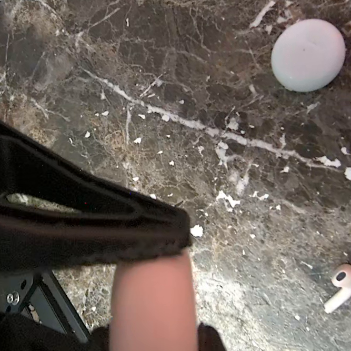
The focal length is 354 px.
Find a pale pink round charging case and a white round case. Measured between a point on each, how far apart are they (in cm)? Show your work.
Pale pink round charging case: at (153, 341), depth: about 7.5 cm
White round case: at (309, 54), depth: about 25.1 cm
Gap in the image plane: about 15.0 cm
Depth gap = 25.1 - 7.5 = 17.6 cm
Straight-line distance = sqrt(gap in the image plane^2 + depth gap^2) = sqrt(15.0^2 + 17.6^2) = 23.1 cm
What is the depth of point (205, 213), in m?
0.29
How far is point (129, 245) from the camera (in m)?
0.08
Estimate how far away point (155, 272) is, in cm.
8.5
